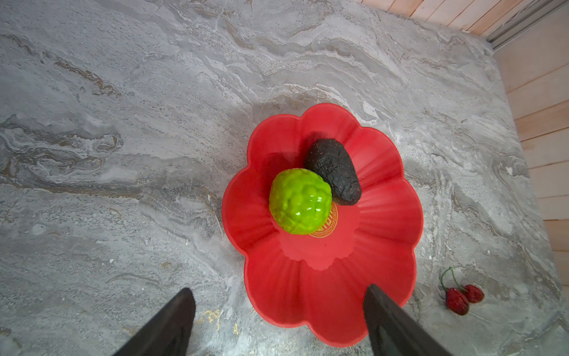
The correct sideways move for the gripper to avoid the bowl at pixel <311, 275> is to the left.
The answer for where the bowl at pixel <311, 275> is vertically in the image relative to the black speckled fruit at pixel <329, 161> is down.
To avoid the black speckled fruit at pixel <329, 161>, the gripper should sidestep left.
